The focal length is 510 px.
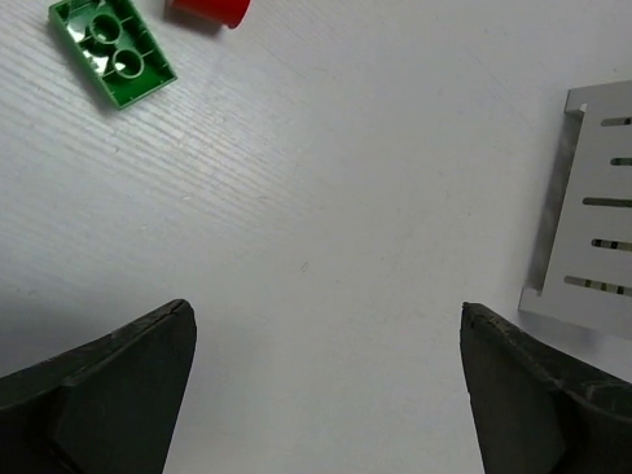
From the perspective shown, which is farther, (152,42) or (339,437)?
(339,437)

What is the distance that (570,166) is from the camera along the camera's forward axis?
0.424 m

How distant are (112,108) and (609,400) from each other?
245 millimetres

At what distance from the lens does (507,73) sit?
37.7cm

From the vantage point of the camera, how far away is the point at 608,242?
36.2 centimetres

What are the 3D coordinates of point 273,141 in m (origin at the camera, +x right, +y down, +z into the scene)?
(-0.024, -0.054, 0.294)

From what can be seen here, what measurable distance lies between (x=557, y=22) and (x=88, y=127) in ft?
1.166

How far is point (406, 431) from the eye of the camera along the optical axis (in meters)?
0.365

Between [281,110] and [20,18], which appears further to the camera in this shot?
[281,110]

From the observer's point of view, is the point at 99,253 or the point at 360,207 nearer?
the point at 99,253

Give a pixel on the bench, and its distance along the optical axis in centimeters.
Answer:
(327, 198), 31.4 centimeters

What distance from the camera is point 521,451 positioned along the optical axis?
0.093 metres

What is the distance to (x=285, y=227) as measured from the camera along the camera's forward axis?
11.93 inches

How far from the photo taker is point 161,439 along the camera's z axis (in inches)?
4.87

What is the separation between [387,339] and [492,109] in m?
0.187

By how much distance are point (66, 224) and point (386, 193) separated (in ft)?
0.617

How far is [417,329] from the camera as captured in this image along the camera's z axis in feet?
1.183

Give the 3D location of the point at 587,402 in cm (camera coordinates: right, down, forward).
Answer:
(4.0, 2.4, 7.1)
